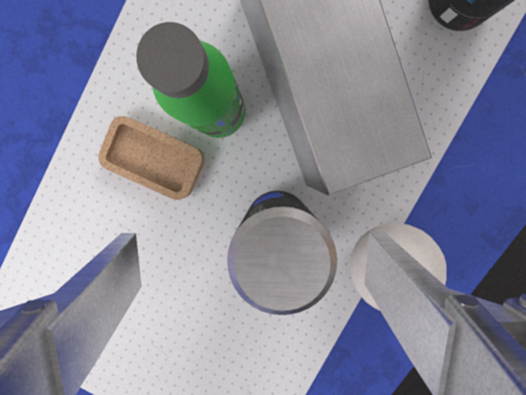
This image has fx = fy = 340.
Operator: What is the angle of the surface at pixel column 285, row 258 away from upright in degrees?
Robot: Approximately 90 deg
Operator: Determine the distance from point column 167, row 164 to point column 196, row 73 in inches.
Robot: Approximately 5.8 inches
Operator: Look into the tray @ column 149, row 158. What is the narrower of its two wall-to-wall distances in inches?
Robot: Approximately 1.3 inches
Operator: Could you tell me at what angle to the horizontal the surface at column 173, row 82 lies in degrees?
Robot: Approximately 0 deg
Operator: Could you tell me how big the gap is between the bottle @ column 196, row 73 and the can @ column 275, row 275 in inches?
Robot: Approximately 2.2 inches
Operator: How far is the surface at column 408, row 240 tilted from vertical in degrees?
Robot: Approximately 40 deg
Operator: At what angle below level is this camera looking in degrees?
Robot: Approximately 85 deg
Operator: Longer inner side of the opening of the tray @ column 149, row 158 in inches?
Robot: Approximately 2.6 inches
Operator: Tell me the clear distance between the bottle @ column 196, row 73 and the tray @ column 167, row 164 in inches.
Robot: Approximately 0.5 inches
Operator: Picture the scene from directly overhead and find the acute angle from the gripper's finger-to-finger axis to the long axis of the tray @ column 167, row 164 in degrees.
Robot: Approximately 24 deg
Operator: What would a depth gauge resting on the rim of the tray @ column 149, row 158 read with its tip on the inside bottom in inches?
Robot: Approximately 0.3 inches
